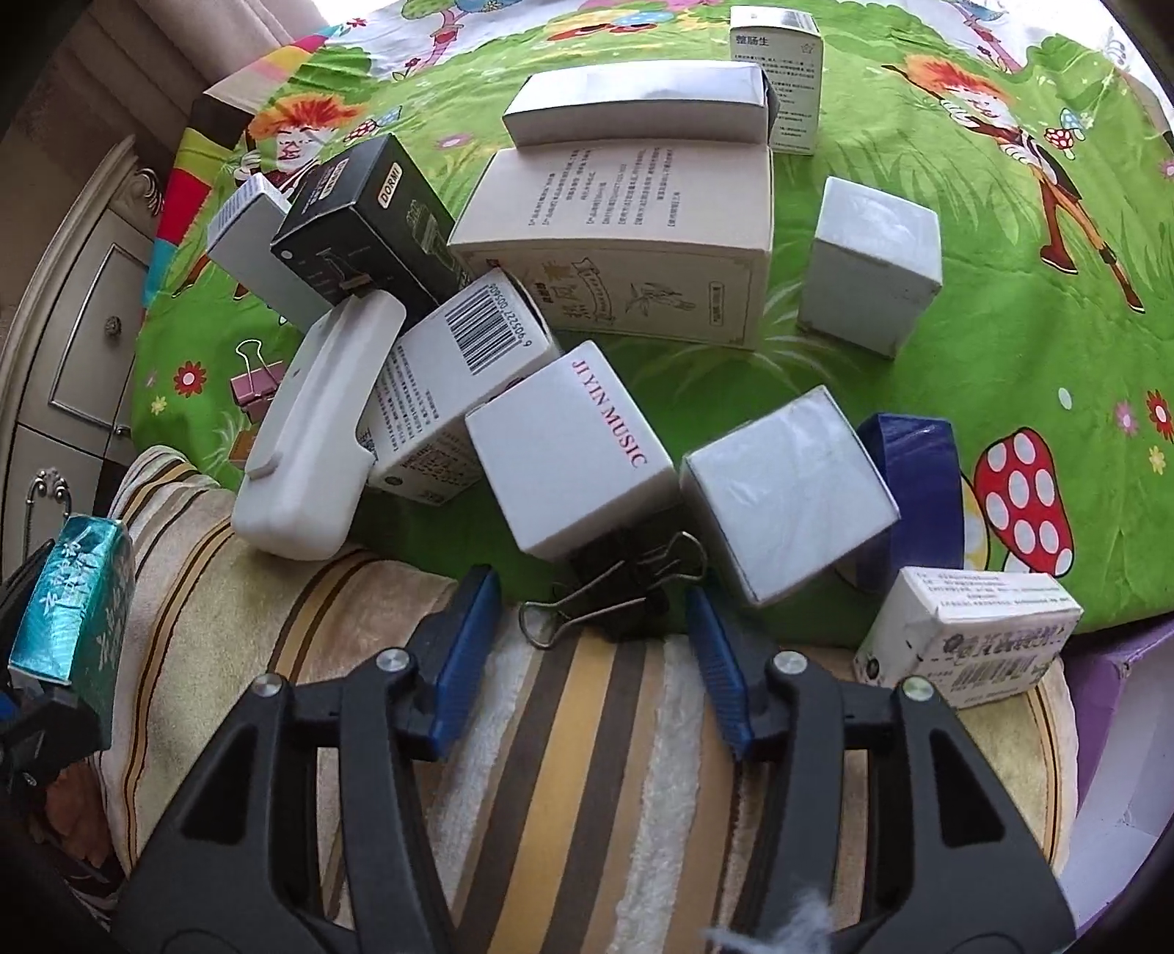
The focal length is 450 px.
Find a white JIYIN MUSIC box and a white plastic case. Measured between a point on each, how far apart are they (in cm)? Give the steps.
White JIYIN MUSIC box: at (564, 456), depth ≈ 10.6 cm
White plastic case: at (315, 442), depth ≈ 10.1 cm
Offset across the image ≈ 6.5 cm
Depth offset = 10.6 - 10.1 = 0.5 cm
Straight-line distance = sqrt(offset across the image^2 + depth offset^2) = sqrt(6.5^2 + 0.5^2) = 6.5 cm
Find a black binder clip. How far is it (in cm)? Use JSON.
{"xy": [624, 581], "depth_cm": 12.0}
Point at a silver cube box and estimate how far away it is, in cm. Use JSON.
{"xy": [787, 490], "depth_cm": 9.9}
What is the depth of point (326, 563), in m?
0.13
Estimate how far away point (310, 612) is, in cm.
11.1
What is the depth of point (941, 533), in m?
0.09
